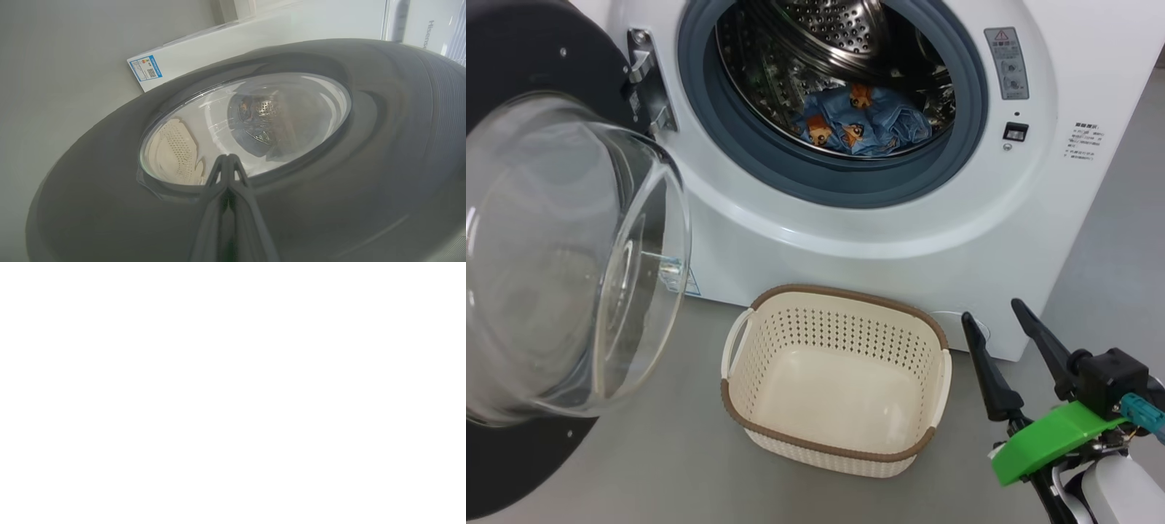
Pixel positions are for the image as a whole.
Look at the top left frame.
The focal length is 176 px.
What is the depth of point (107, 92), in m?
0.54
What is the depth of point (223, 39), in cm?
43.5
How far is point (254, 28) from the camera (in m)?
0.40
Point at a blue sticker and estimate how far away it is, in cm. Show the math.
Location: (144, 67)
Endpoints: (142, 58), (148, 79)
Size in pixels = √((148 − 142)² + (79 − 58)²) = 22 px
True size ≈ 6.9 cm
Depth = focal length × true size / size in pixels = 176 × 6.9 / 22 = 55.2 cm
